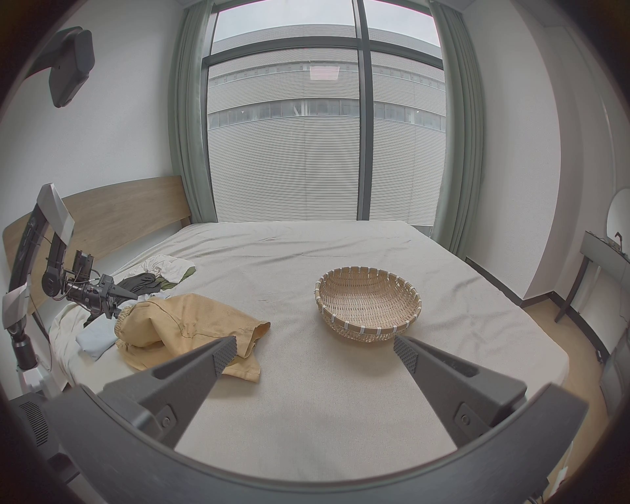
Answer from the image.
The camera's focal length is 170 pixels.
Input: When you look at this picture and think about how far things are from the camera, which would you say is nearer, the spot at (x=286, y=113) or the spot at (x=387, y=313)?
Output: The spot at (x=387, y=313)
Input: When you look at this picture and think about how far things are from the camera, which would you say is nearer, the spot at (x=433, y=231) or the spot at (x=362, y=264)?
Output: The spot at (x=362, y=264)
Input: When you look at this picture and think about how far things are from the camera, which would you say is nearer, the spot at (x=372, y=297) or the spot at (x=444, y=139)?
Output: The spot at (x=372, y=297)
Input: What is the distance between the camera and the spot at (x=278, y=231)? No need to be exact.
Output: 113 cm
